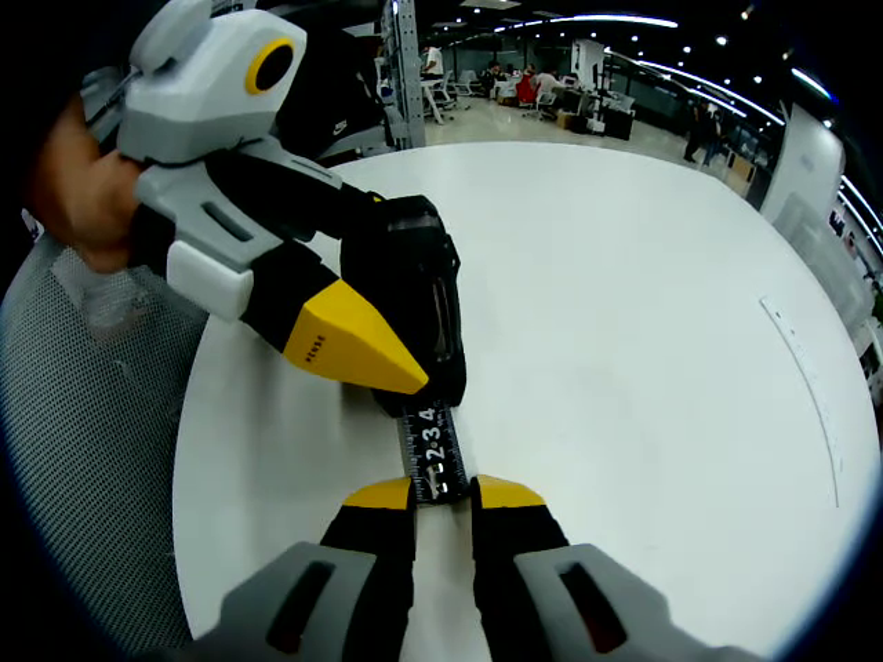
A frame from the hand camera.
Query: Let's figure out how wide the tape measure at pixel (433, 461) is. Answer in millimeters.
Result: Approx. 24mm.
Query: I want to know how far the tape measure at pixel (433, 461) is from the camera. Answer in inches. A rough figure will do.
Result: Approx. 5in.
